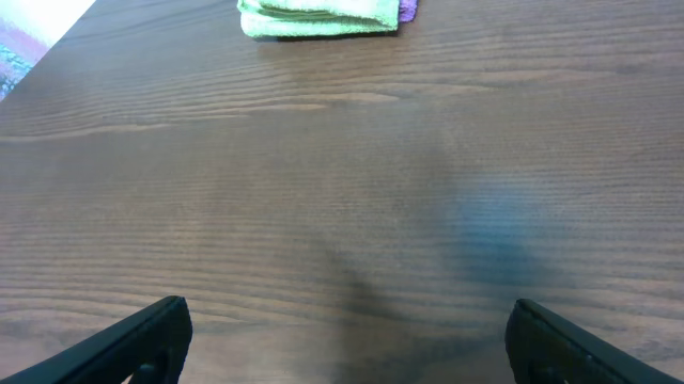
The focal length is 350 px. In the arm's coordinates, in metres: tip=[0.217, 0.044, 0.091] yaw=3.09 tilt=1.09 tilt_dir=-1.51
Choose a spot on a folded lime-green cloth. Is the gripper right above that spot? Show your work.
Folded lime-green cloth: at (319, 17)
Going straight down, the gripper lands at: (384, 371)
Gap right in the image ≈ -0.039 m
Gap up in the image ≈ 0.295 m
Image right, in the arm's axes = (cos(yaw), sin(yaw)) = (cos(3.09), sin(3.09)) = (-0.999, 0.052)
Image up, in the arm's axes = (-sin(yaw), cos(yaw)) = (-0.052, -0.999)
Move = gap right × image right + gap up × image up = -0.039 × (-0.999, 0.052) + 0.295 × (-0.052, -0.999) = (0.024, -0.297) m
Goal = tip + move = (0.217, 0.044) + (0.024, -0.297) = (0.241, -0.253) m
Length of the move = √(0.024² + (-0.297)²) = 0.298 m
Lined up (within 0.02 m)? 0.298 ≥ 0.02, so no
